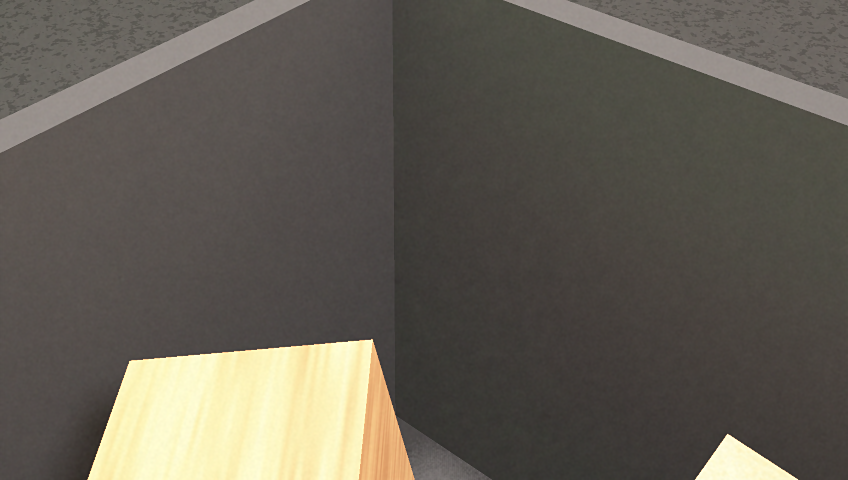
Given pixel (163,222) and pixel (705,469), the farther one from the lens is pixel (163,222).
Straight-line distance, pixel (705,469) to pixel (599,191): 8.5 cm.
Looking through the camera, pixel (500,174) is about 22.6 cm away.
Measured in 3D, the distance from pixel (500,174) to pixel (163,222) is 8.2 cm.
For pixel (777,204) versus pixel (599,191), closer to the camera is pixel (777,204).
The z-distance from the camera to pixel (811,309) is 18.8 cm.
